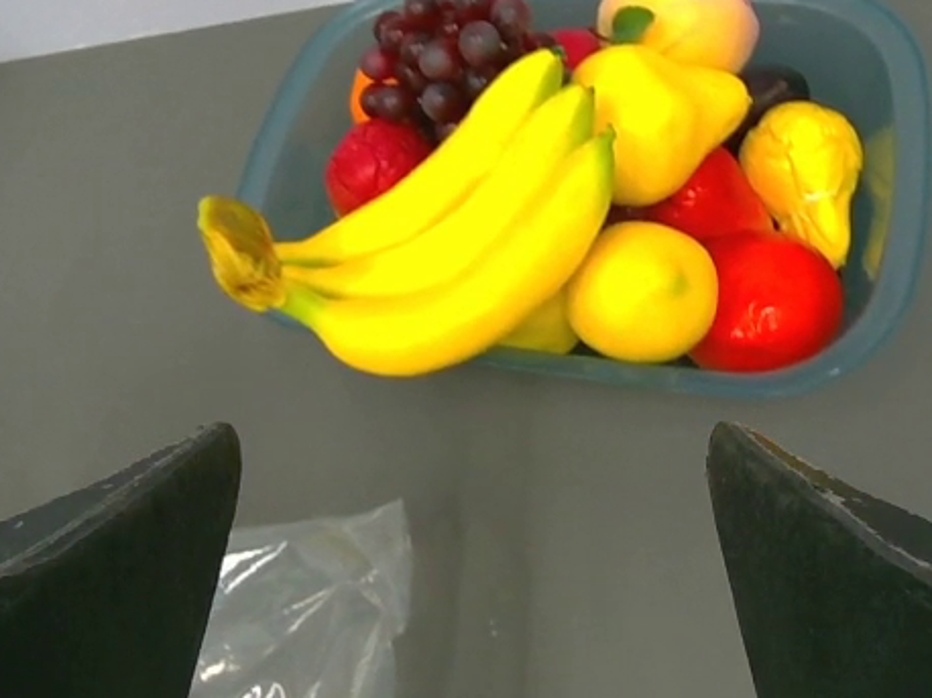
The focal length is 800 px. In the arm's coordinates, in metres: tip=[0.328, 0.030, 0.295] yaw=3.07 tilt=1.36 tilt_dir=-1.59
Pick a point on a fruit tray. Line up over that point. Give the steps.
Fruit tray: pixel (833, 33)
Going straight down, the gripper lands at: (608, 631)
Offset right in the image ≈ 0.149 m
Offset up in the image ≈ 0.292 m
Image right, in the arm's axes = (cos(yaw), sin(yaw)) = (cos(3.07), sin(3.07)) = (-0.997, 0.072)
Image up, in the arm's axes = (-sin(yaw), cos(yaw)) = (-0.072, -0.997)
Move = offset right × image right + offset up × image up = 0.149 × (-0.997, 0.072) + 0.292 × (-0.072, -0.997) = (-0.170, -0.280) m
Goal = tip + move = (0.328, 0.030) + (-0.170, -0.280) = (0.158, -0.250) m
Length of the move = √((-0.170)² + (-0.280)²) = 0.328 m
Already lined up (within 0.02 m)? 0.328 ≥ 0.02, so no
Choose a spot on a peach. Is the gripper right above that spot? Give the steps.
Peach: pixel (703, 27)
Going straight down, the gripper lands at: (608, 631)
Offset right in the image ≈ 0.077 m
Offset up in the image ≈ 0.269 m
Image right, in the arm's axes = (cos(yaw), sin(yaw)) = (cos(3.07), sin(3.07)) = (-0.997, 0.072)
Image up, in the arm's axes = (-sin(yaw), cos(yaw)) = (-0.072, -0.997)
Move = offset right × image right + offset up × image up = 0.077 × (-0.997, 0.072) + 0.269 × (-0.072, -0.997) = (-0.096, -0.263) m
Goal = tip + move = (0.328, 0.030) + (-0.096, -0.263) = (0.232, -0.233) m
Length of the move = √((-0.096)² + (-0.263)²) = 0.280 m
Lined up (within 0.02 m)? 0.280 ≥ 0.02, so no
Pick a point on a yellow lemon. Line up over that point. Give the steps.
Yellow lemon: pixel (644, 292)
Going straight down, the gripper lands at: (608, 631)
Offset right in the image ≈ 0.034 m
Offset up in the image ≈ 0.128 m
Image right, in the arm's axes = (cos(yaw), sin(yaw)) = (cos(3.07), sin(3.07)) = (-0.997, 0.072)
Image up, in the arm's axes = (-sin(yaw), cos(yaw)) = (-0.072, -0.997)
Move = offset right × image right + offset up × image up = 0.034 × (-0.997, 0.072) + 0.128 × (-0.072, -0.997) = (-0.043, -0.125) m
Goal = tip + move = (0.328, 0.030) + (-0.043, -0.125) = (0.285, -0.095) m
Length of the move = √((-0.043)² + (-0.125)²) = 0.132 m
Already lined up (within 0.02 m)? 0.132 ≥ 0.02, so no
